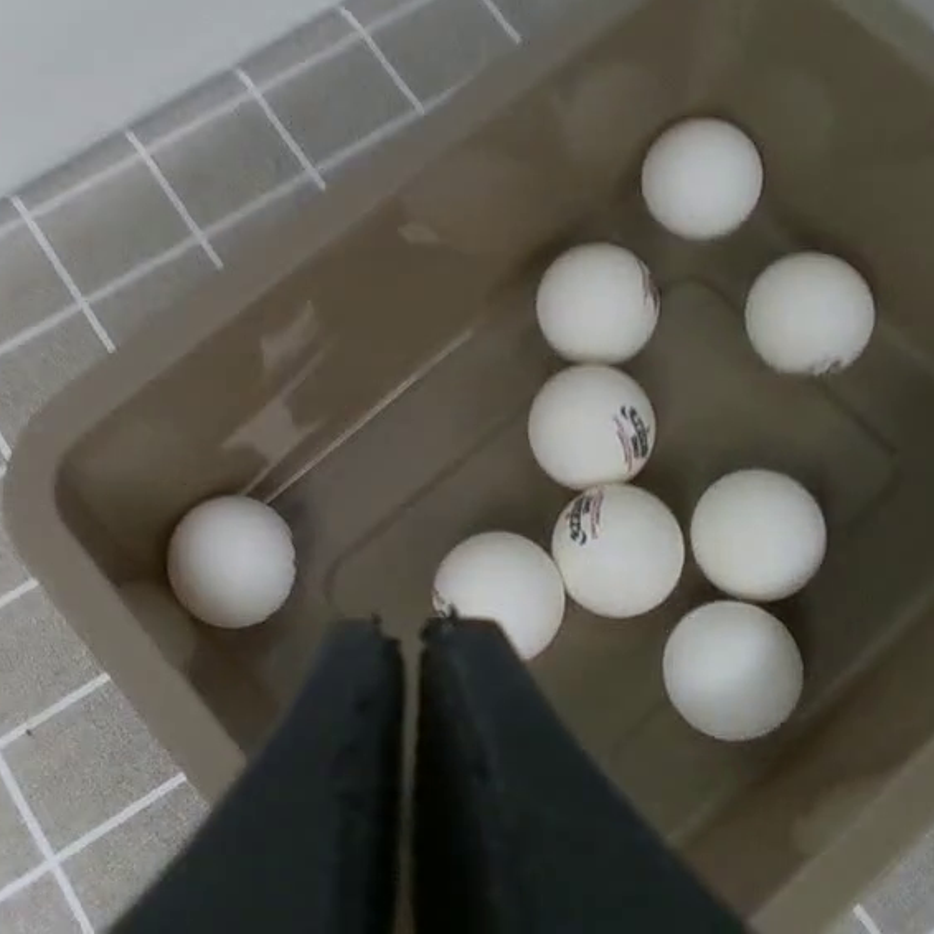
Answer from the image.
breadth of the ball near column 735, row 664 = 39 millimetres
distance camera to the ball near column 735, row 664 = 426 millimetres
